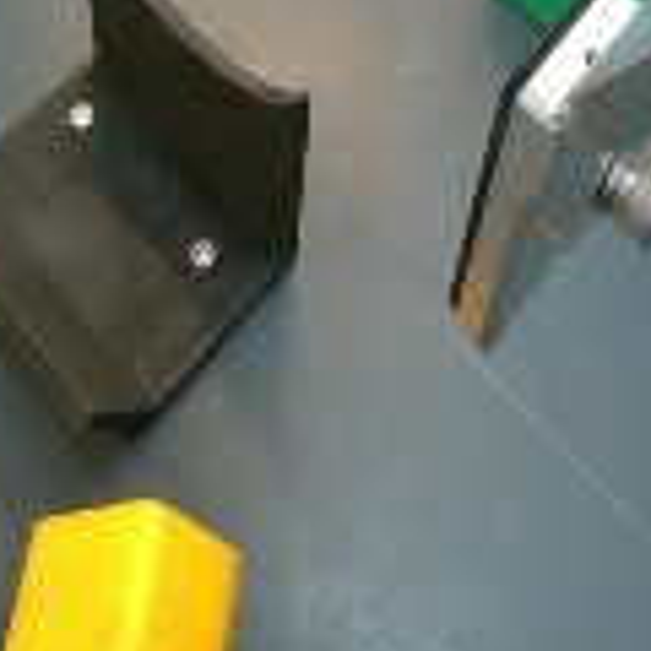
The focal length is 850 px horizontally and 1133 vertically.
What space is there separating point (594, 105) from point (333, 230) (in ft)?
0.808

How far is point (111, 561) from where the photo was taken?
227 millimetres

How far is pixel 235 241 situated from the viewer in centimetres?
33.7

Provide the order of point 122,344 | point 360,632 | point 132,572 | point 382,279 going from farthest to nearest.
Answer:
point 382,279 > point 122,344 > point 360,632 > point 132,572

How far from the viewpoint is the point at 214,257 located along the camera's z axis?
328 mm

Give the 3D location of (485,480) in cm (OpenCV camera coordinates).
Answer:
(5.7, 4.1, 31.6)

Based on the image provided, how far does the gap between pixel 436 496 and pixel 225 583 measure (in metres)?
0.098

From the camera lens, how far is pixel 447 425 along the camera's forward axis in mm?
323

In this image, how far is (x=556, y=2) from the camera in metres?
0.401

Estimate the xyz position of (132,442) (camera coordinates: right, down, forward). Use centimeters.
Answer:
(-7.0, 3.2, 30.7)

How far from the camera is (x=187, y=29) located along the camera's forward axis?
0.313 meters

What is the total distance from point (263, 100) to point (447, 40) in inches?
5.68

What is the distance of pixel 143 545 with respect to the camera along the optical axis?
0.223m

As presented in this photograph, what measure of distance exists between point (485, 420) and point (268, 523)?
0.286ft

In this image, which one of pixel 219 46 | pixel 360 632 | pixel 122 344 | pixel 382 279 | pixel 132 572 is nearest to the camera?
pixel 132 572

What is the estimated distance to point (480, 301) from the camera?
5.54 inches

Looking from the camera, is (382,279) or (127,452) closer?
(127,452)

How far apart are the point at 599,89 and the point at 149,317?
236 millimetres

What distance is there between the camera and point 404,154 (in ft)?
1.224

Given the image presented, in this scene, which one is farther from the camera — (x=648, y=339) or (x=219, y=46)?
(x=219, y=46)

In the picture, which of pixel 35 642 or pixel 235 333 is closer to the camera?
pixel 35 642

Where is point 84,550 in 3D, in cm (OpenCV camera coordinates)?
(-6.8, 4.8, 23.8)

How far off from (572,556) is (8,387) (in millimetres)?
208
